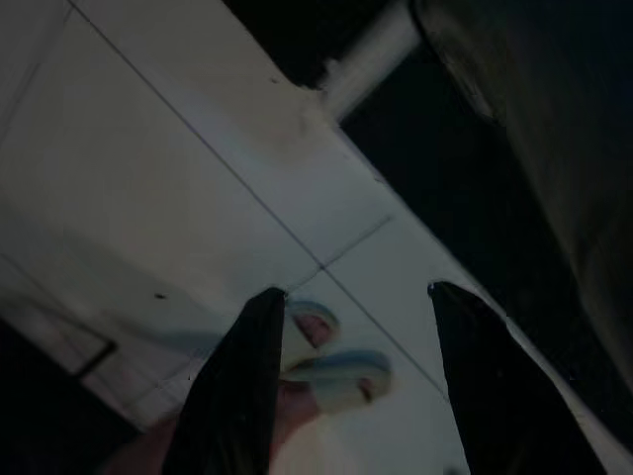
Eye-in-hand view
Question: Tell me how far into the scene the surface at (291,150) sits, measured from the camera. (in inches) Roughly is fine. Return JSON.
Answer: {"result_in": 28}

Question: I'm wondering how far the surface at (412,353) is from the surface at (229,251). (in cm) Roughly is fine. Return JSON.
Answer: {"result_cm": 45}

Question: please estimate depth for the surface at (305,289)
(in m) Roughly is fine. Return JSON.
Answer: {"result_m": 0.85}

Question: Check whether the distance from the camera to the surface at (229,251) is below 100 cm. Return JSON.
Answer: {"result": true}

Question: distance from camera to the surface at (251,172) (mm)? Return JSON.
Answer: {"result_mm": 754}

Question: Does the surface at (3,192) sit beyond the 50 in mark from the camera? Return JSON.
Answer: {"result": false}

